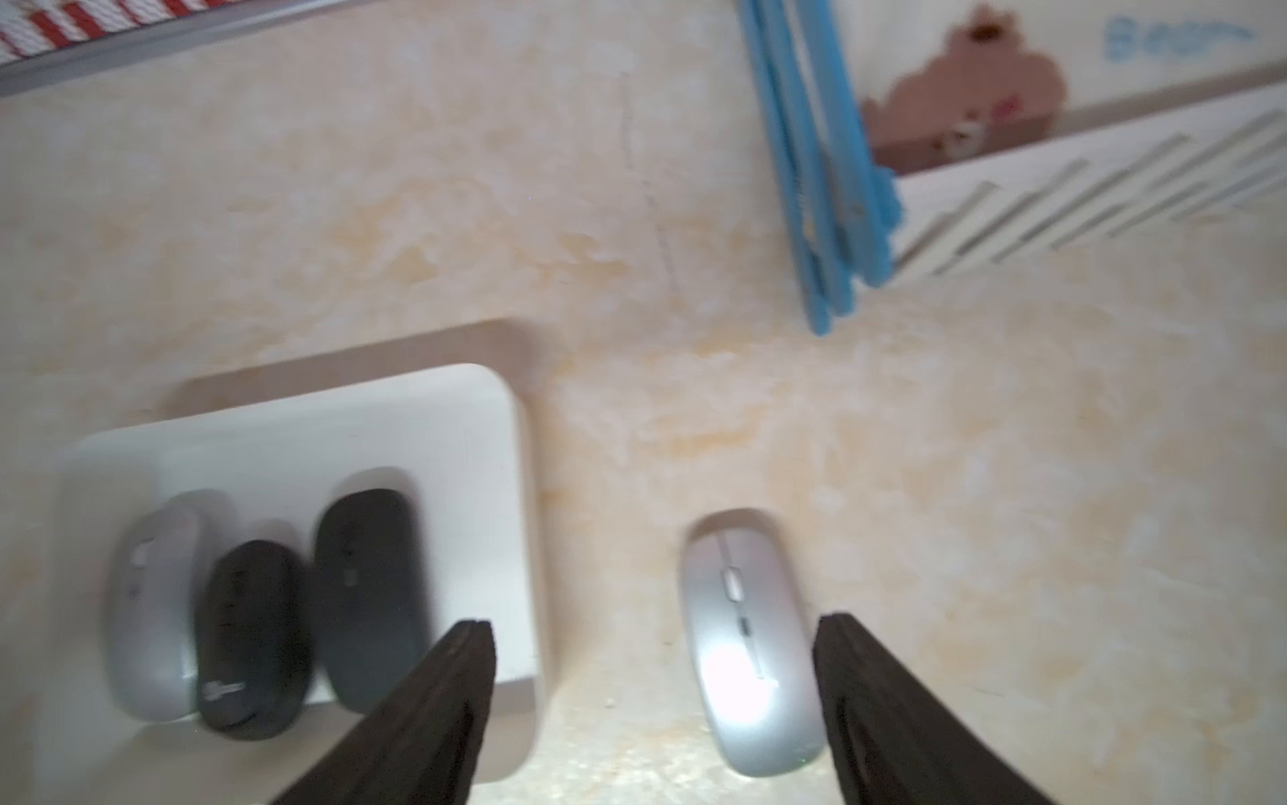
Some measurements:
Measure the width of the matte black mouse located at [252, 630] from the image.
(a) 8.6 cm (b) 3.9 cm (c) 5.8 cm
c
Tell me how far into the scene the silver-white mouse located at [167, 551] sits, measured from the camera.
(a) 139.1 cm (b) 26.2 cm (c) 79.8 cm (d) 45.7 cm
b
